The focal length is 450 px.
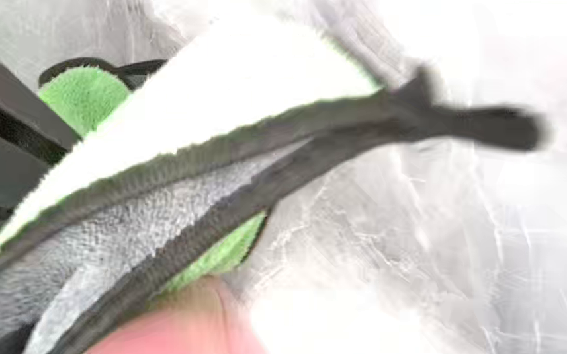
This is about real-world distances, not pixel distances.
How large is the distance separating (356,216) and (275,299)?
6.0 centimetres

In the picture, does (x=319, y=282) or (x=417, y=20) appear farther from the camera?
(x=417, y=20)

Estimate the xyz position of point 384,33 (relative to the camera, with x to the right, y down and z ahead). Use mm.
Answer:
(49, -71, 271)

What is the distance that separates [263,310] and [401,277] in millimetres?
74

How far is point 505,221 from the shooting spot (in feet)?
0.905

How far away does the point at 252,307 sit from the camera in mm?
237

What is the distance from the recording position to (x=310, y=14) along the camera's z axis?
0.262m

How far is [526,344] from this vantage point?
271 mm

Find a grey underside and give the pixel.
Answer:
(113,248)

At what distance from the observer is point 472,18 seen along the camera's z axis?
0.932 ft

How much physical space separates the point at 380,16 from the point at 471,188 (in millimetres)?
99

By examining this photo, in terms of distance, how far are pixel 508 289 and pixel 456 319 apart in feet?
0.103

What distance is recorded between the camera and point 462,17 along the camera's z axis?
28.3cm

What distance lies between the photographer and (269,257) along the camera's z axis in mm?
242

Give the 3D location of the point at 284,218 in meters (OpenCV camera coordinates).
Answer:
(-0.002, 0.021, 0.246)

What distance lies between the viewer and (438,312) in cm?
26.2

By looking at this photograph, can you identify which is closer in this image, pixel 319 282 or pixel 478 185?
pixel 319 282
